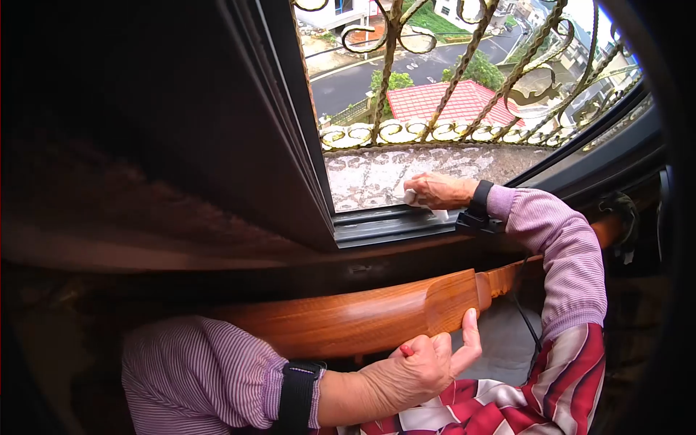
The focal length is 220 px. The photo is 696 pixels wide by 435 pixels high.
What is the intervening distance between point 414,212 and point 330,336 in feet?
1.227

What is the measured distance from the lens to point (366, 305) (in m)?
0.171

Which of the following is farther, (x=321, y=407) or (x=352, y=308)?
(x=352, y=308)

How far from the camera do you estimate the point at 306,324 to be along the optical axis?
0.543 ft

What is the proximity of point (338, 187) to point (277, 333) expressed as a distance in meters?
0.367

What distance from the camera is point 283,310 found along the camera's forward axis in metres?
0.175

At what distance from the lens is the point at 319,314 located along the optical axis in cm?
17.0

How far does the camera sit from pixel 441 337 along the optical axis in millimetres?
156

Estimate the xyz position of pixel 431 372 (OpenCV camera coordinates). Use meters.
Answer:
(0.069, 0.107, 0.122)

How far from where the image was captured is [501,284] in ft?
0.891

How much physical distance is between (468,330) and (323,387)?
5.30 inches

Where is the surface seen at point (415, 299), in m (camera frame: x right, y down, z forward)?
(0.065, 0.063, 0.168)

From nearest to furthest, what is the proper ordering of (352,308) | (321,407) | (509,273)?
1. (321,407)
2. (352,308)
3. (509,273)

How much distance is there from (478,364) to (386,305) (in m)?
0.678

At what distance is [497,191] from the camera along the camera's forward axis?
0.261m

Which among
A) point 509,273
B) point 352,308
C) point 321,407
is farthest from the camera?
point 509,273

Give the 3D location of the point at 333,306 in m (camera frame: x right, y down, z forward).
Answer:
(-0.002, 0.068, 0.174)

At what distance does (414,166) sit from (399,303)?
15.66 inches

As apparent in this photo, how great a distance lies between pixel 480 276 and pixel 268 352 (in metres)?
0.228

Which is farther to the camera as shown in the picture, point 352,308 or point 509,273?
point 509,273

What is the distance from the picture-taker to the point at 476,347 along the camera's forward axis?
0.468 ft

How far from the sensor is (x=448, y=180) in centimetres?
32.5
